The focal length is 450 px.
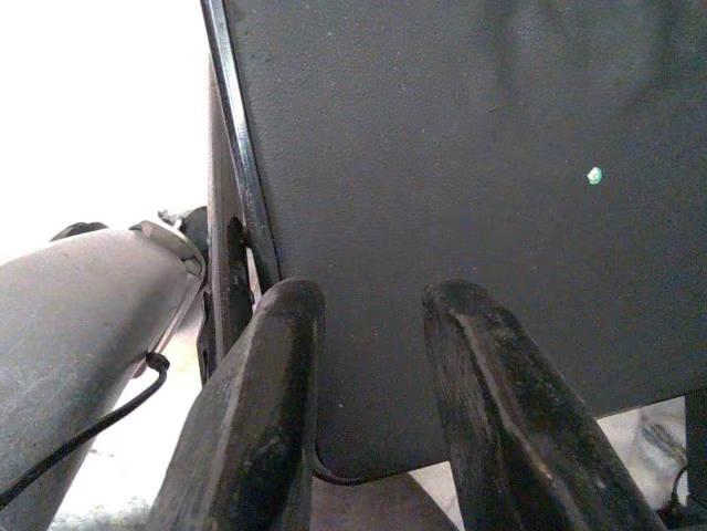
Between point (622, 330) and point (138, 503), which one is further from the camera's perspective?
point (138, 503)

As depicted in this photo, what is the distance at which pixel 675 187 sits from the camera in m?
0.28

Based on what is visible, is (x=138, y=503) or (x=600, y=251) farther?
(x=138, y=503)

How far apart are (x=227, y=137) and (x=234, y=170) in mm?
18

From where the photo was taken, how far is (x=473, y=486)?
72 millimetres

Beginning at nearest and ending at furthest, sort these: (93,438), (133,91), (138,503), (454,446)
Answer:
(454,446)
(93,438)
(133,91)
(138,503)

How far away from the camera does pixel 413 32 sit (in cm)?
23.5

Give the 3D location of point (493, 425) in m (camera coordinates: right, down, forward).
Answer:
(0.020, 0.023, 0.062)

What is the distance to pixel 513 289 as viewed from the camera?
274mm

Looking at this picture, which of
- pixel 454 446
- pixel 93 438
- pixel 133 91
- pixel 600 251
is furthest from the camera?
pixel 133 91

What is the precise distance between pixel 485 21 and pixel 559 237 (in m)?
0.13

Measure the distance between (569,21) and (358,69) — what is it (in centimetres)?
12.4

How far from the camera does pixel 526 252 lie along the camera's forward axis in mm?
271

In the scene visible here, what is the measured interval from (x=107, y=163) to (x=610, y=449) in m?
0.69

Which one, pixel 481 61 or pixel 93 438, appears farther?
pixel 481 61

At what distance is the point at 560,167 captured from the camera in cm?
26.5

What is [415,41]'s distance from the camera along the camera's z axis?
236mm

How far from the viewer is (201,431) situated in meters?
0.06

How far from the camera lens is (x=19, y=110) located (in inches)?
22.92

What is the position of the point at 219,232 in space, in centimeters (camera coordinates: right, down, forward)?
(-8.0, -1.6, 26.5)

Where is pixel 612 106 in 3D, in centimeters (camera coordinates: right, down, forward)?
(15.4, -9.1, 26.4)

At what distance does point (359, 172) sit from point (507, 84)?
9.7cm

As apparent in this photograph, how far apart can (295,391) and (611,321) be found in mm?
292
